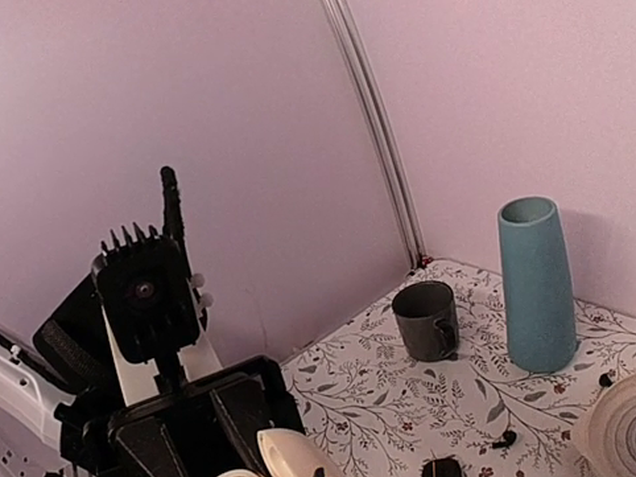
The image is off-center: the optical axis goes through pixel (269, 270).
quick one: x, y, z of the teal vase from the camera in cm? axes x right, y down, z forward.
(29.2, -1.1, 43.4)
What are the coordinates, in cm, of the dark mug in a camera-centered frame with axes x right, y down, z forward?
(21.9, 6.3, 56.3)
